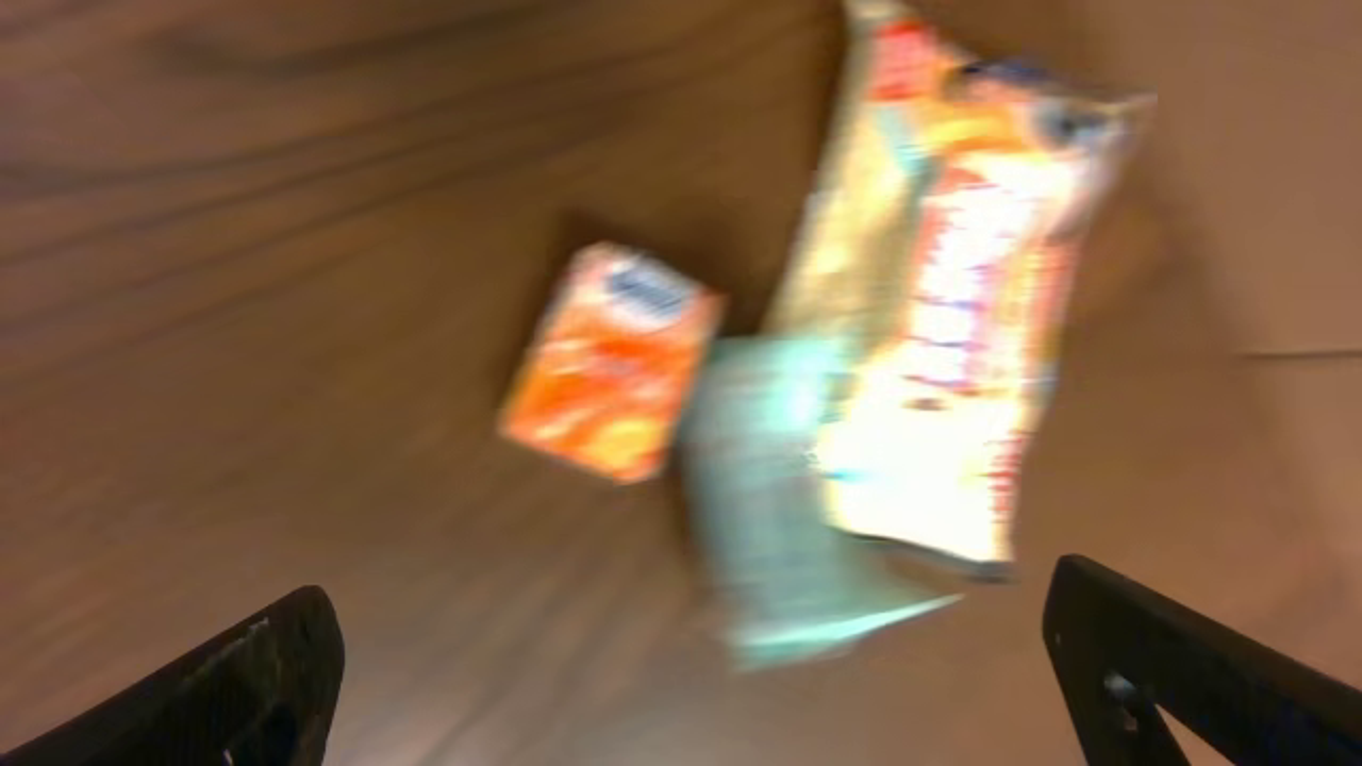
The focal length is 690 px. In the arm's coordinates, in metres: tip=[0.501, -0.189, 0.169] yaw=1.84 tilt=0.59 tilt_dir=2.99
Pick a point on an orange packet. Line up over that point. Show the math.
Orange packet: at (630, 320)
Where the gripper would land: (556, 518)
Error right in the image ≈ 0.022 m
Error up in the image ≈ 0.072 m
Image right, in the arm's axes = (cos(yaw), sin(yaw)) = (cos(1.84), sin(1.84)) = (-0.266, 0.964)
Image up, in the arm's axes = (-sin(yaw), cos(yaw)) = (-0.964, -0.266)
Move = error right × image right + error up × image up = 0.022 × (-0.266, 0.964) + 0.072 × (-0.964, -0.266) = (-0.075, 0.002) m
New position = tip + move = (0.501, -0.189) + (-0.075, 0.002) = (0.426, -0.187) m
Length of the move = √((-0.075)² + 0.002²) = 0.075 m
Already lined up (within 0.02 m)? 0.075 ≥ 0.02, so no
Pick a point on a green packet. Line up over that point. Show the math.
Green packet: at (811, 588)
Where the gripper would land: (556, 518)
Error right in the image ≈ 0.099 m
Error up in the image ≈ -0.028 m
Image right, in the arm's axes = (cos(yaw), sin(yaw)) = (cos(1.84), sin(1.84)) = (-0.266, 0.964)
Image up, in the arm's axes = (-sin(yaw), cos(yaw)) = (-0.964, -0.266)
Move = error right × image right + error up × image up = 0.099 × (-0.266, 0.964) + (-0.028) × (-0.964, -0.266) = (0.001, 0.103) m
New position = tip + move = (0.501, -0.189) + (0.001, 0.103) = (0.502, -0.086) m
Length of the move = √(0.001² + 0.103²) = 0.103 m
Already lined up (within 0.02 m)? 0.103 ≥ 0.02, so no
